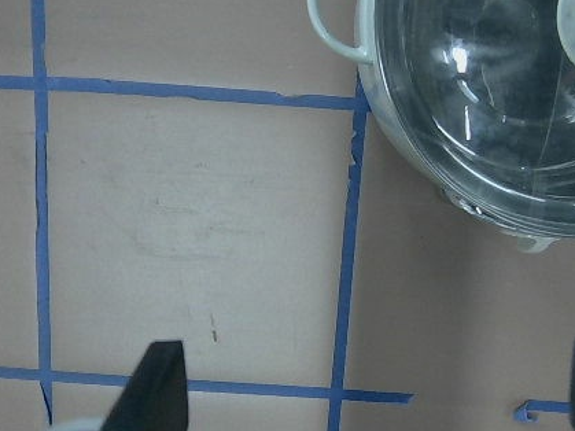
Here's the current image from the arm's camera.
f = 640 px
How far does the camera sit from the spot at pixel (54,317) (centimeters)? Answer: 52.7 cm
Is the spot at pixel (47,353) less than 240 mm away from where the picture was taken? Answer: no
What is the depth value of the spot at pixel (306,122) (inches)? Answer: 18.9 in
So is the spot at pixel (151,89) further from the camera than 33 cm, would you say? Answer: yes
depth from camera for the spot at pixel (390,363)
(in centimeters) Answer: 52.0 cm
